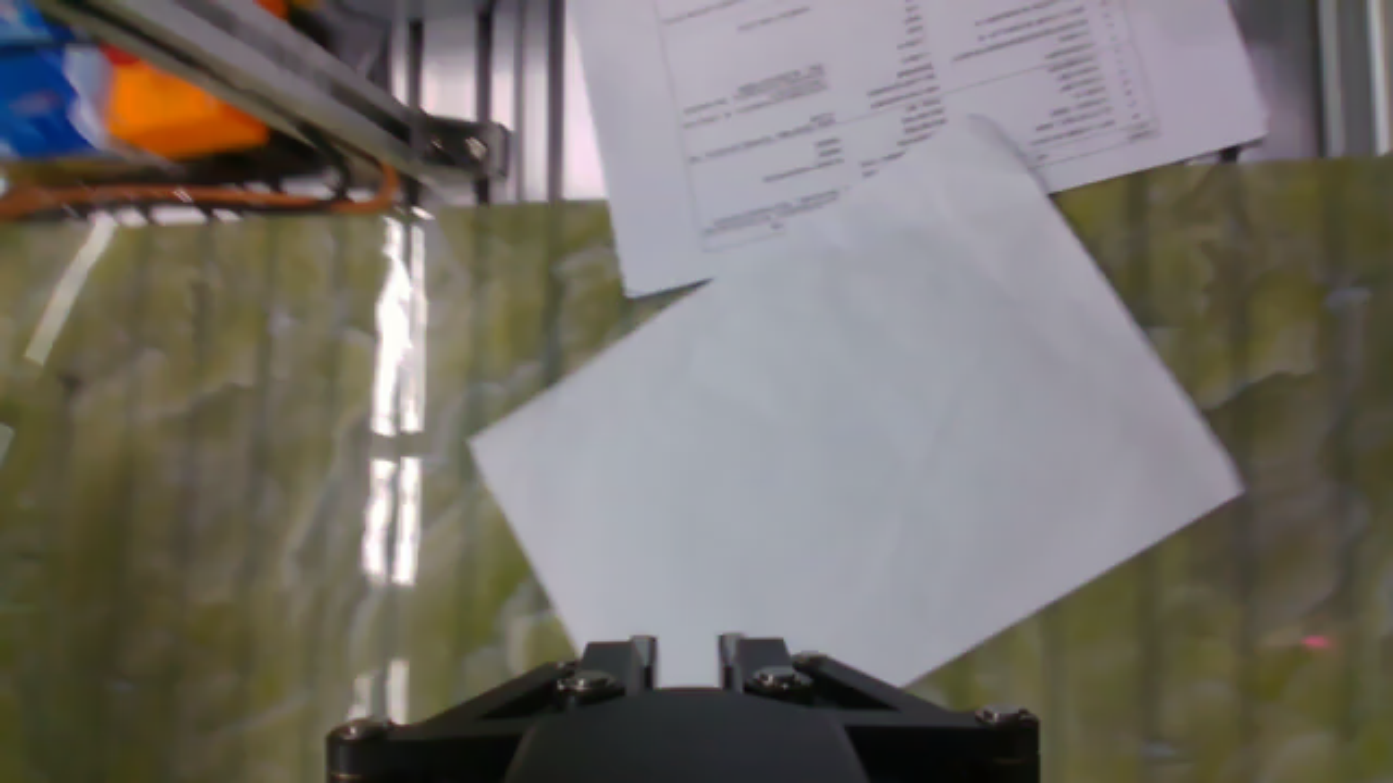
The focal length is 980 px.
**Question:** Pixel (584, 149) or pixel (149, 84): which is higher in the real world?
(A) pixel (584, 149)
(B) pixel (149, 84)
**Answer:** B

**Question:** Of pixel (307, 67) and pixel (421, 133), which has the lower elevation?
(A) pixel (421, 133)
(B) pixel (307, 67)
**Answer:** A

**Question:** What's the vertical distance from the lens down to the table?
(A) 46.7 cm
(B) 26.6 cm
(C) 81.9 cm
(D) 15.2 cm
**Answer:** A

